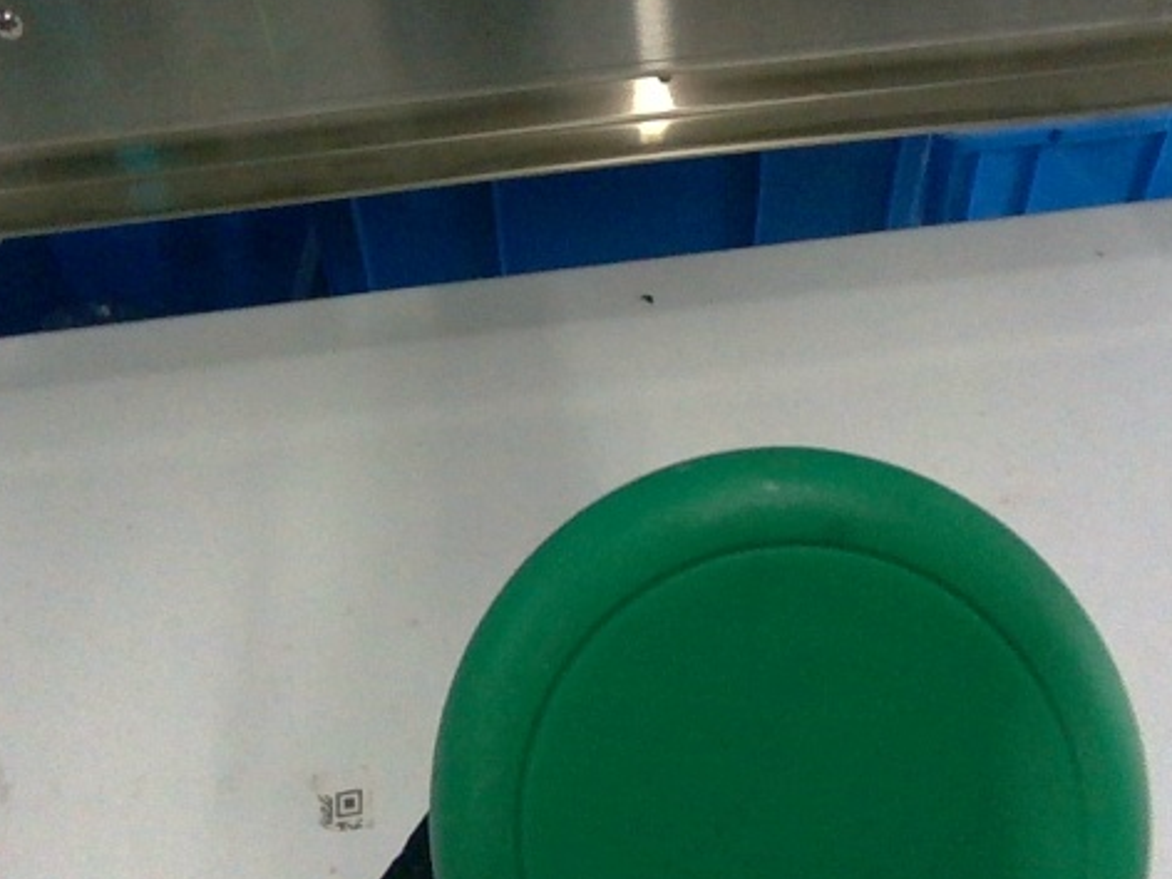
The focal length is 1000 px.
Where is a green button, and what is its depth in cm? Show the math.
Location: (790, 748)
Opposite edges: (438, 739), (1140, 739)
Span in the image = 1140 − 438 = 702 px
True span ≈ 4.7 cm
Depth = focal length × true span ÷ span in the image = 1000 × 4.7 ÷ 702 = 6.7 cm
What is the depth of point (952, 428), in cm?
37.9
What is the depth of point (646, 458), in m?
0.376
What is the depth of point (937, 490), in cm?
6.5
